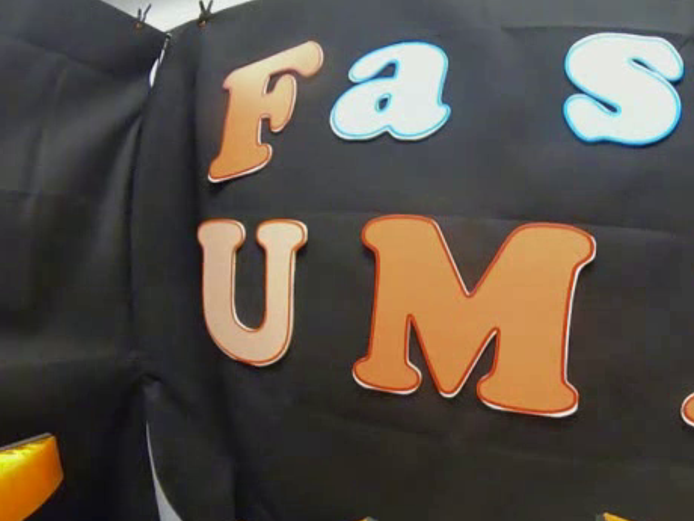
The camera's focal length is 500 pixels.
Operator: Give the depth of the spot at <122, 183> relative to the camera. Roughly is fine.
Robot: around 118 cm
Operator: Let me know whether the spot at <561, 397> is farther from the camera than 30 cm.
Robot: yes
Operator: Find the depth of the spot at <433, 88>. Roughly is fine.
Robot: around 78 cm
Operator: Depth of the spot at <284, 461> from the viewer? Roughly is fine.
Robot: around 87 cm
